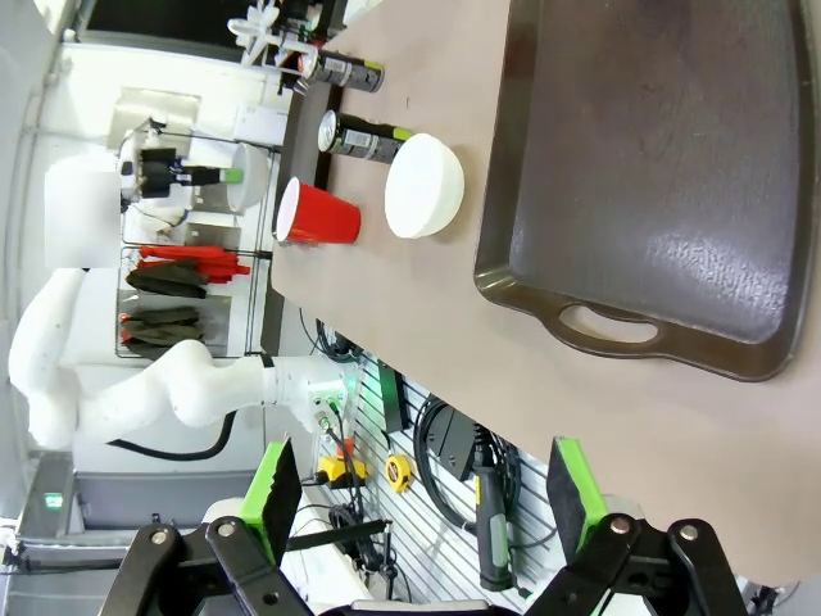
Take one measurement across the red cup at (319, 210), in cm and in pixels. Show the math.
True size ≈ 7.9 cm
Edges: (316, 243), (321, 190)
Size in the image = √((321 − 316)² + (243 − 190)²) = 53 px
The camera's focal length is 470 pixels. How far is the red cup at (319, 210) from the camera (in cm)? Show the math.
Depth = focal length × true size / size in the image = 470 × 7.9 / 53 = 70.1 cm
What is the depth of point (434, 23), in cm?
54.3
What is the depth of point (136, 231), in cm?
344.7
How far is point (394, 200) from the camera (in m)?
0.511
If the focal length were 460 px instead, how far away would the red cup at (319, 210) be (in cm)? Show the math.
Depth = focal length × true size / size in the image = 460 × 7.9 / 53 = 68.6 cm
